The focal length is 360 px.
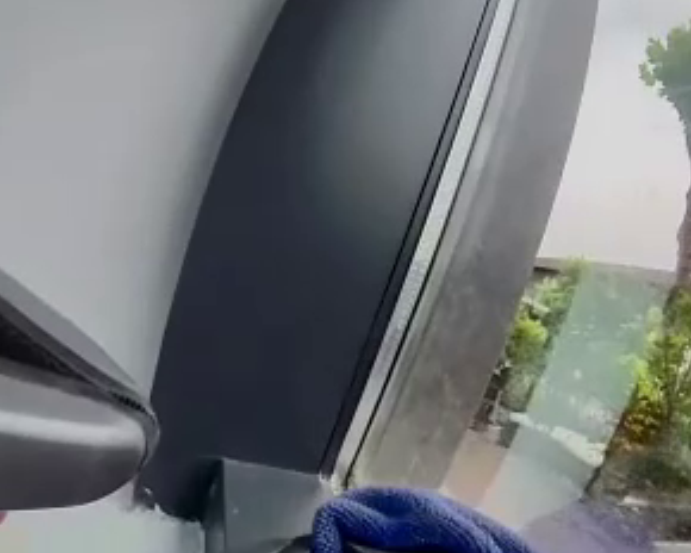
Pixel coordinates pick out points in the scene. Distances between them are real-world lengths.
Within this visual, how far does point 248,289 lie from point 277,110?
0.092 metres

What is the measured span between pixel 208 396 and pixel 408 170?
0.166 metres

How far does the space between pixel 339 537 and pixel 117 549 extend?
15.7 centimetres

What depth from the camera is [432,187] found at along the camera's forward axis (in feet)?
0.676

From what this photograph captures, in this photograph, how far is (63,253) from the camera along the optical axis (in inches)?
7.42

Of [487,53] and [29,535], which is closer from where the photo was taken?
[29,535]

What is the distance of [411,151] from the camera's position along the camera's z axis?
201 mm

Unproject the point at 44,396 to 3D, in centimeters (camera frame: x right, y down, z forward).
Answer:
(-6.0, 2.0, 5.6)

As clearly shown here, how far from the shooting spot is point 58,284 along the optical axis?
18.8cm

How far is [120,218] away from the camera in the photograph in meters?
0.197

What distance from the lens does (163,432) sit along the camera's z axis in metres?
0.176

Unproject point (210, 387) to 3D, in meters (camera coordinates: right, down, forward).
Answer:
(-0.074, 0.058, 0.181)

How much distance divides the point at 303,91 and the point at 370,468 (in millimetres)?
218

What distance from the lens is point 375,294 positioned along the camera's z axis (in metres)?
0.202

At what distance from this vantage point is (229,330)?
183 mm

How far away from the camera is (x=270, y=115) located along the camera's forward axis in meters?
0.180

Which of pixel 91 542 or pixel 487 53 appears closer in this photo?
pixel 91 542

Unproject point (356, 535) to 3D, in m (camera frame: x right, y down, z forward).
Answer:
(0.003, 0.072, 0.083)

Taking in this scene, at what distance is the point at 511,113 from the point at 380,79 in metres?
0.086
